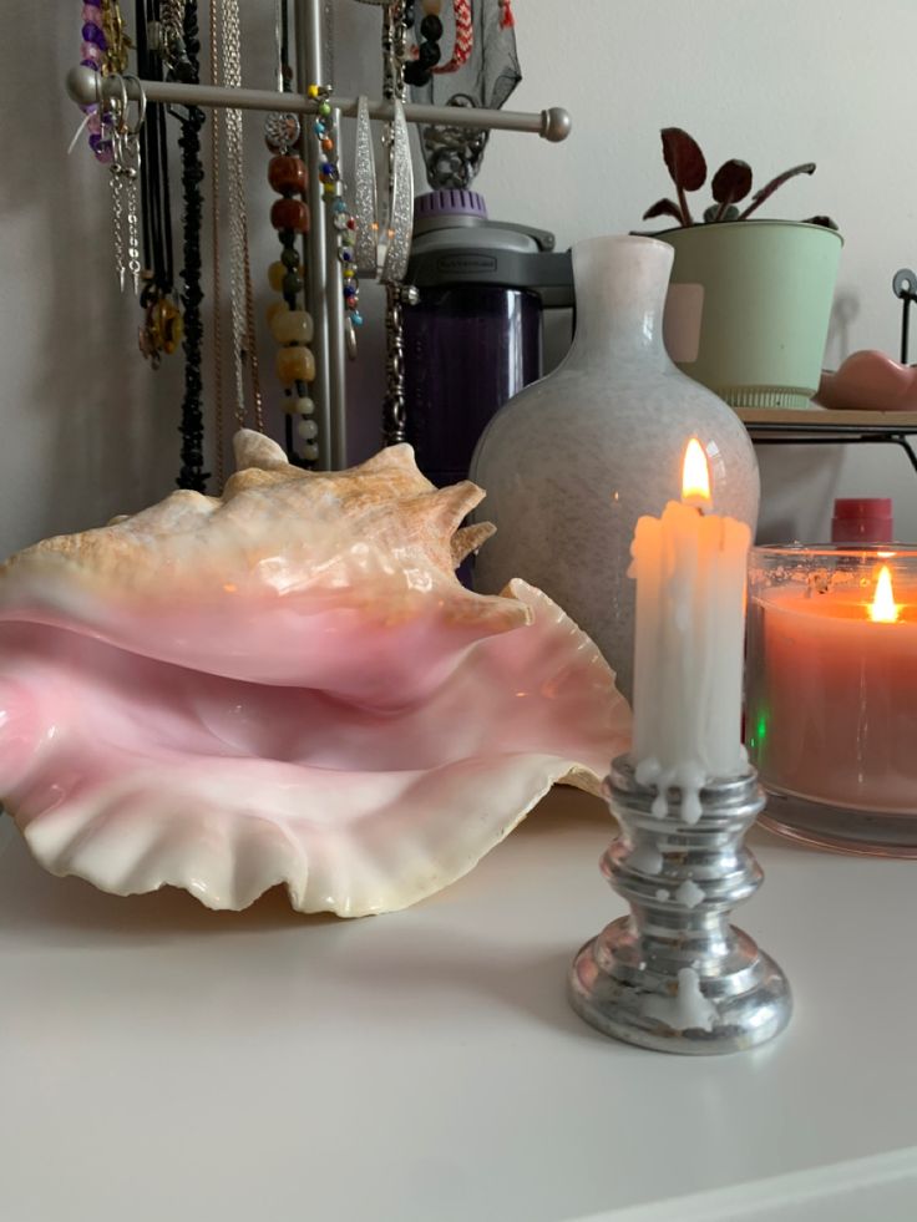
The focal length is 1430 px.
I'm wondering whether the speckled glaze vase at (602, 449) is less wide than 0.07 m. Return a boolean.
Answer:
False
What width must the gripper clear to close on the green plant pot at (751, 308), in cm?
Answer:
9.4
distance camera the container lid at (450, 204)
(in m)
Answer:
0.710
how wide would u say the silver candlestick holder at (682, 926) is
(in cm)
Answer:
4.8
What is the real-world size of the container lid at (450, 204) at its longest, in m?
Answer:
0.035
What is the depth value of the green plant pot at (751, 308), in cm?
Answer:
72.1
